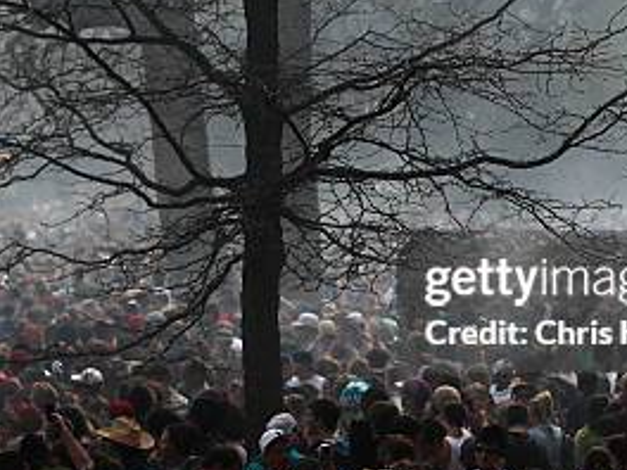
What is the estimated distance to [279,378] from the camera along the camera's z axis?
14.3 metres

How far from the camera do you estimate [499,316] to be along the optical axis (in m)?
29.7

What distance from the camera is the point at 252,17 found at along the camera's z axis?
45.3 ft

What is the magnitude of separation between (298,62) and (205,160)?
18.8 ft

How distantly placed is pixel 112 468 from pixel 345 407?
6253 millimetres

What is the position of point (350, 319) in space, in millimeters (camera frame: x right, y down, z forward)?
(433, 993, 29975)

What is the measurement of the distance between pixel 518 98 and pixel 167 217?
9.69 m

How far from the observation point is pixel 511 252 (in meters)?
33.9

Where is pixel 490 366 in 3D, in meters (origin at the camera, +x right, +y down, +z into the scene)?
(1.84, 1.37, 26.54)

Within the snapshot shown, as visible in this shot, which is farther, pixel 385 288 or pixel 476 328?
pixel 385 288

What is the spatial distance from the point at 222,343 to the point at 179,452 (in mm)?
13971

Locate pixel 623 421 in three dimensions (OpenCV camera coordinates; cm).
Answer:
(197, 119, 1625)

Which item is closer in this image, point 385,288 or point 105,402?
point 105,402

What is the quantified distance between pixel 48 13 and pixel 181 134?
4.98 feet

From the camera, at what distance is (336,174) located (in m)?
13.3

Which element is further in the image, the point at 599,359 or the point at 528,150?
the point at 528,150

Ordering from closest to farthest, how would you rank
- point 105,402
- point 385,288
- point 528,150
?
point 105,402 → point 385,288 → point 528,150

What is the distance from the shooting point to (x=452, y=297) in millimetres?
29738

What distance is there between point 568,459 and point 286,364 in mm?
6438

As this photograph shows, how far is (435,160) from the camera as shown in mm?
13540

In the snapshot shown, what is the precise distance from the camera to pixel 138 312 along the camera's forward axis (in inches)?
1283

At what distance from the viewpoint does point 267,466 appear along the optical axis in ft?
40.2

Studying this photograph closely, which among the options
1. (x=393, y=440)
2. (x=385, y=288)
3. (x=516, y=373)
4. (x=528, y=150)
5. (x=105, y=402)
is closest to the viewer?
(x=393, y=440)
